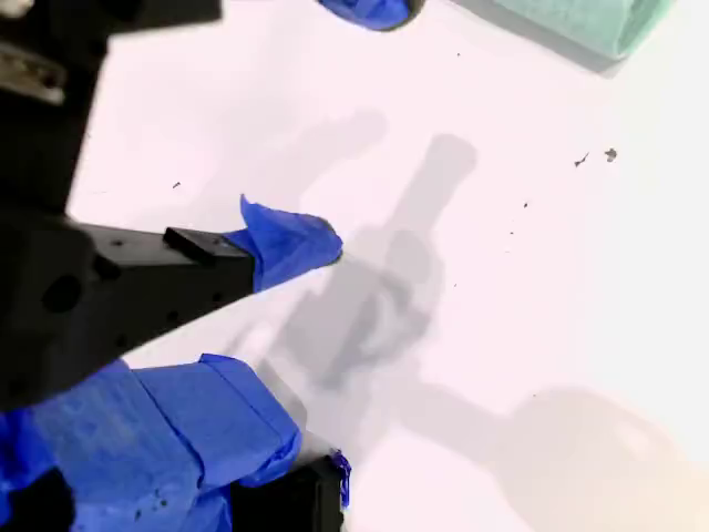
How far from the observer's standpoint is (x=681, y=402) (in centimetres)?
10.3

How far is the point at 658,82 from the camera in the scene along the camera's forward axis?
0.11 metres

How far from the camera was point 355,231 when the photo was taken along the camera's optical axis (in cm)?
15.4

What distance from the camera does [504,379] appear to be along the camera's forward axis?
0.12 m

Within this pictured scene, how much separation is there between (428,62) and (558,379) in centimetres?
10.9

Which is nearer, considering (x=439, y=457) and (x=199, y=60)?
(x=439, y=457)

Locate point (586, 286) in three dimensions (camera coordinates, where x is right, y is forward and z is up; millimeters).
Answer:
(61, 116, -4)

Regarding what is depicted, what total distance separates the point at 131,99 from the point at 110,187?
0.167 ft

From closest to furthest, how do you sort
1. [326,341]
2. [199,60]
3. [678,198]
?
[678,198] < [326,341] < [199,60]

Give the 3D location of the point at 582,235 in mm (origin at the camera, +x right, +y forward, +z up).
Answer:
(60, 117, 10)

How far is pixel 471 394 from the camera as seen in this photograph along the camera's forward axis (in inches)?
5.03

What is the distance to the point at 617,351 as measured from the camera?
0.11m

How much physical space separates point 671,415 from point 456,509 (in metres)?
0.06

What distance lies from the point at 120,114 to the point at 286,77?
0.403 feet

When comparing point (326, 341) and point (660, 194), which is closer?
point (660, 194)

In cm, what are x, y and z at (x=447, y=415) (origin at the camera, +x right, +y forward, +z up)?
(2.7, 13.1, -4.3)

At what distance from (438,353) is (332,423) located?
0.05 metres

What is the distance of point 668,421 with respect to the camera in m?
0.10

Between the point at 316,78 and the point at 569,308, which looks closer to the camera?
the point at 569,308

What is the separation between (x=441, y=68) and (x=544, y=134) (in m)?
0.04

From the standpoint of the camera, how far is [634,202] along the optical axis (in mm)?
113

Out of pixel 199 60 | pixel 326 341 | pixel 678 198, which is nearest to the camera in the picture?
pixel 678 198

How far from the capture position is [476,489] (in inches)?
4.87
